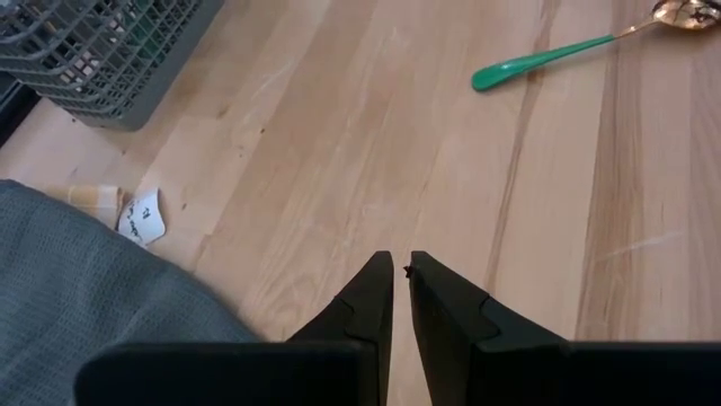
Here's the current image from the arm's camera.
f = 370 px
Pixel (257, 244) has a depth from the camera of 25.6 cm.
The camera sees the small white tag seen at (142, 218) at a depth of 28.5 cm.
For pixel (541, 102) versus pixel (382, 65), closer to the camera is pixel (541, 102).
From the small white tag seen at (142, 218) to pixel (588, 226) it is 31.2 cm.
